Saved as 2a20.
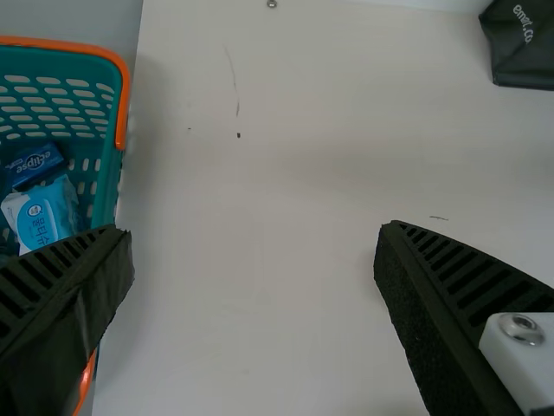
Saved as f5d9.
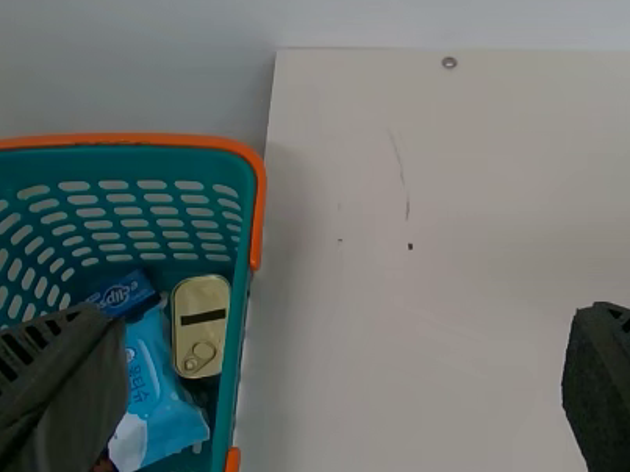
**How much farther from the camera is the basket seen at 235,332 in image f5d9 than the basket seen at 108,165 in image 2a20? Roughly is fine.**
10 cm.

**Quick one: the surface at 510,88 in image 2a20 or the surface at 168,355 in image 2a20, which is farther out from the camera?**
The surface at 510,88 in image 2a20.

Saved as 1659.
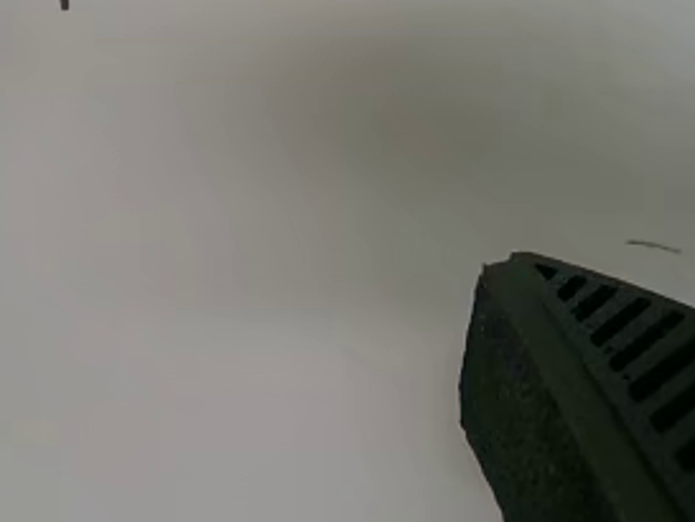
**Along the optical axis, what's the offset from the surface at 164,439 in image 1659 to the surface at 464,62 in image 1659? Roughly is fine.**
Around 7 cm.

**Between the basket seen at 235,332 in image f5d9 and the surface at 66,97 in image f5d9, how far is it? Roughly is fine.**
Around 42 cm.

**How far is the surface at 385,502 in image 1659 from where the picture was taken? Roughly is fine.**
Around 37 cm.

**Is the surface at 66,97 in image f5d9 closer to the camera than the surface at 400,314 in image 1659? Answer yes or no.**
No.

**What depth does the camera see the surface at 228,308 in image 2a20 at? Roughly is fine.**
Around 34 cm.

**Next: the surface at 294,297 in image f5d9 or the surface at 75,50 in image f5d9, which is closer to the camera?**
The surface at 294,297 in image f5d9.

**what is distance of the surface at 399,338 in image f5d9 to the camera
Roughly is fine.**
Around 46 cm.

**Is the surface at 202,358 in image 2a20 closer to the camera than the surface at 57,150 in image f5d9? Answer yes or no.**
Yes.

